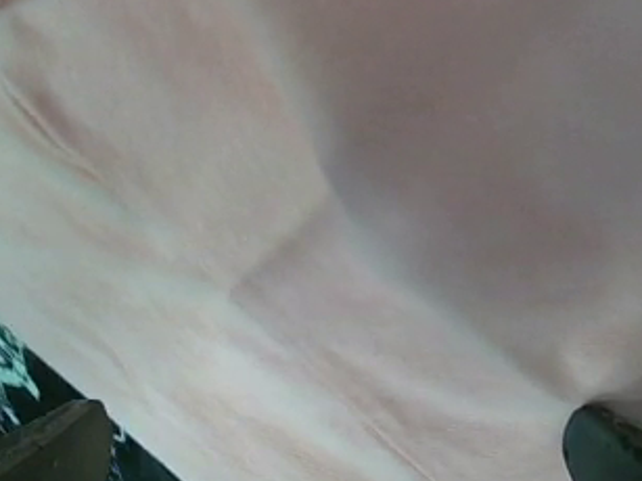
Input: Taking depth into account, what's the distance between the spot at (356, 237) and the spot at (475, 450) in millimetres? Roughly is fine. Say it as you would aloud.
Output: fifty-four millimetres
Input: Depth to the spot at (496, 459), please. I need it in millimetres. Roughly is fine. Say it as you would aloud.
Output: one hundred sixty-two millimetres
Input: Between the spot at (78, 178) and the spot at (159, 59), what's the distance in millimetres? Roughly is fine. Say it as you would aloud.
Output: thirty-seven millimetres
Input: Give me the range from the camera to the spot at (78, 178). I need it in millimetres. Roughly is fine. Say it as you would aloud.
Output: one hundred seventy-four millimetres
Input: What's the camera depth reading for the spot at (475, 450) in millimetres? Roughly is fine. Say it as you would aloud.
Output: one hundred sixty-four millimetres
